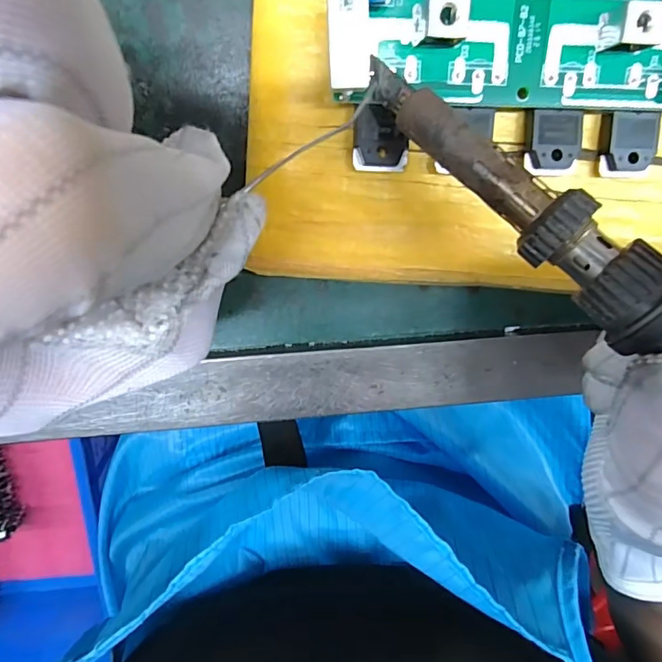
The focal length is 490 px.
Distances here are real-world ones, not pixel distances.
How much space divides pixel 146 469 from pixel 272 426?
0.133 meters

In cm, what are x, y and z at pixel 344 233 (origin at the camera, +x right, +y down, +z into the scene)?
(0.4, -3.0, 14.8)

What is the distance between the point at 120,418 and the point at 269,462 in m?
0.140

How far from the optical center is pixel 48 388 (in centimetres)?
8.1

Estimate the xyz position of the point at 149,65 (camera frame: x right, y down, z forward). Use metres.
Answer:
(-0.054, -0.079, 0.140)

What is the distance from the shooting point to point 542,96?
0.133 metres

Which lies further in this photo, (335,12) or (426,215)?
(426,215)

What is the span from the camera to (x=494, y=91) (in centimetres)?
13.1

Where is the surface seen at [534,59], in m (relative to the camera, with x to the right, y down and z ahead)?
(0.055, -0.074, 0.129)

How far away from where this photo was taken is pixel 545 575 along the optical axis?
0.185 m

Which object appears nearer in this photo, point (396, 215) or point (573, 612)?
point (396, 215)

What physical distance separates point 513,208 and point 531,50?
0.051 metres

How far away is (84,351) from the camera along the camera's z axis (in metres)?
0.083

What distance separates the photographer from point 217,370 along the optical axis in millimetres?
166

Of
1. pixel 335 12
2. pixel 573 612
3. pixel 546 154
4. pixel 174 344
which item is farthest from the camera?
pixel 573 612

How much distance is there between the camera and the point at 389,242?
15.1 cm

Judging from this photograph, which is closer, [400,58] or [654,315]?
[654,315]

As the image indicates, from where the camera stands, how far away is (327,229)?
14.7 cm

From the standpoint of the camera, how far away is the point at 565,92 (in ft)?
0.436

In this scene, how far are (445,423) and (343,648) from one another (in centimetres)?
13.8

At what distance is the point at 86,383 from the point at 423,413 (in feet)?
0.785

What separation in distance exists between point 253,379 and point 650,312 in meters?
0.117

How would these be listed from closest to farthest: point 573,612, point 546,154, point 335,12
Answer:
point 335,12, point 546,154, point 573,612
